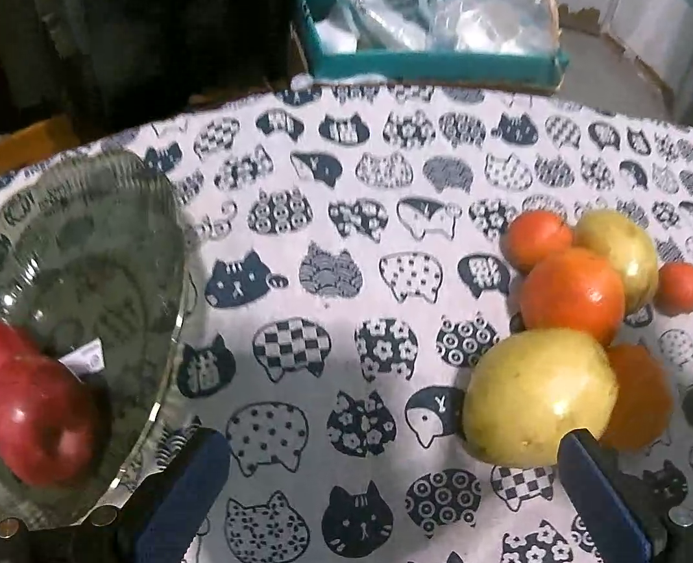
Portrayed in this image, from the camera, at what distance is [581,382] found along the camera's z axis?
0.489 ft

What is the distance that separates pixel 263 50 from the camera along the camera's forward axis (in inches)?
23.19

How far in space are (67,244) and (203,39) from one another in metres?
0.43

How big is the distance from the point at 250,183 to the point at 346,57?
0.816ft

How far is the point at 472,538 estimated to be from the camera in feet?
0.54

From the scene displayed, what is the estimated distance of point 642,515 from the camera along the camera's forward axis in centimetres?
5.3

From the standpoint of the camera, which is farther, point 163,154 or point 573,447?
point 163,154

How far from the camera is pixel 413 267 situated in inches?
9.82

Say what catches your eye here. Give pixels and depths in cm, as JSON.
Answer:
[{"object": "teal tray", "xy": [433, 60], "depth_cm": 41.9}, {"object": "cat-print tablecloth", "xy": [368, 281], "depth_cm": 23.8}]

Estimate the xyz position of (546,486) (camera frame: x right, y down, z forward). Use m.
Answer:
(0.111, 0.115, 0.181)

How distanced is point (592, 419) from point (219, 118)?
1.053 ft

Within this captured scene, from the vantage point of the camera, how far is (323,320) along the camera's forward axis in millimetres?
216

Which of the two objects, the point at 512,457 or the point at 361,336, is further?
the point at 361,336

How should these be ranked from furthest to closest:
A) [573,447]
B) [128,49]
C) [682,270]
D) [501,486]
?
1. [128,49]
2. [682,270]
3. [501,486]
4. [573,447]

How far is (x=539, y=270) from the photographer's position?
21.2 centimetres

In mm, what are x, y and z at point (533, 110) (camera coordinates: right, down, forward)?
(169, -165, 319)

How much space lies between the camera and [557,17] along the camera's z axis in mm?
383

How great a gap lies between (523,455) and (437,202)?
0.18 metres
